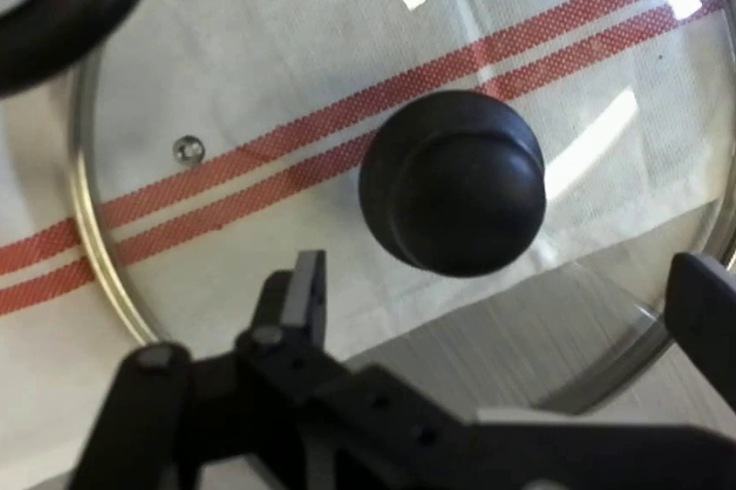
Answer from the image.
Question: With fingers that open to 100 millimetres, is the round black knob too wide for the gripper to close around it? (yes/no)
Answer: no

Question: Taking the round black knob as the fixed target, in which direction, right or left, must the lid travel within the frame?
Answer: right

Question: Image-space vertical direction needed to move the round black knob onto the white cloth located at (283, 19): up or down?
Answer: up

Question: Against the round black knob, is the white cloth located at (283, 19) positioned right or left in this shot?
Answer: left

